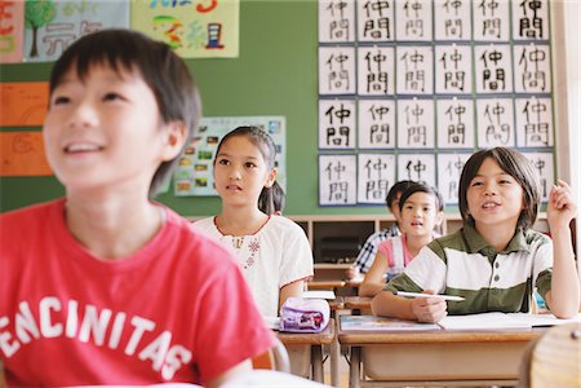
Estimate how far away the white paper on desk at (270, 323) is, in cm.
174.5
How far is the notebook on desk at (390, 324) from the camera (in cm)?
167.2
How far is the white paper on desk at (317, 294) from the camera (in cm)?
283.8
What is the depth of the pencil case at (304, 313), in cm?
160.4
